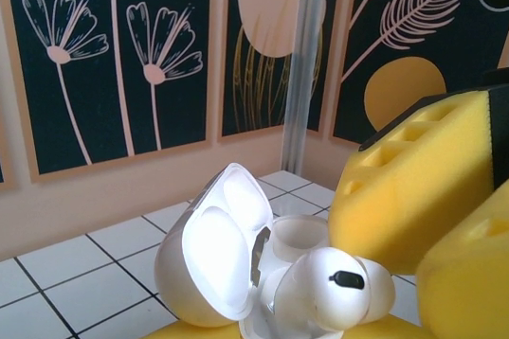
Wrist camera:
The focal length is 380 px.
What depth does the camera see the white earbud at, in cm? Tell me briefly.
Answer:
In camera coordinates, the white earbud has a depth of 7.5 centimeters.
wondering how long the white earbud is
Use cm. Tell me briefly.
Answer:
Measured end to end, the white earbud is approximately 2.9 centimeters.
How much jaw opening does the white earbud require, in cm? Tell me briefly.
Answer:
The real width of the white earbud is roughly 1.7 centimeters.
